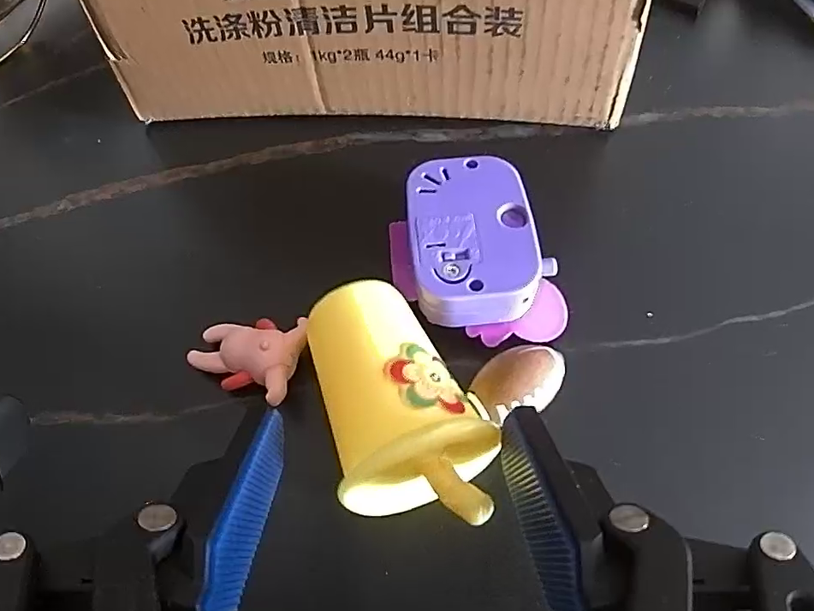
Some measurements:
Under the rule 'ignore the purple toy block at 474,239 unless it is the farther of it and the yellow toy popsicle from the lens', is the purple toy block at 474,239 ignored?
A. no
B. yes
A.
If the image is revealed gradually from the bottom up, which of the purple toy block at 474,239 or the yellow toy popsicle appears first?
A. the yellow toy popsicle
B. the purple toy block
A.
If the photo were a map with north at the top, would the yellow toy popsicle be south of the purple toy block at 474,239?
A. no
B. yes
B.
If a ripple spread out evenly in all directions from the camera, which object would it pass second, the purple toy block at 474,239 or the yellow toy popsicle?
A. the yellow toy popsicle
B. the purple toy block
B.
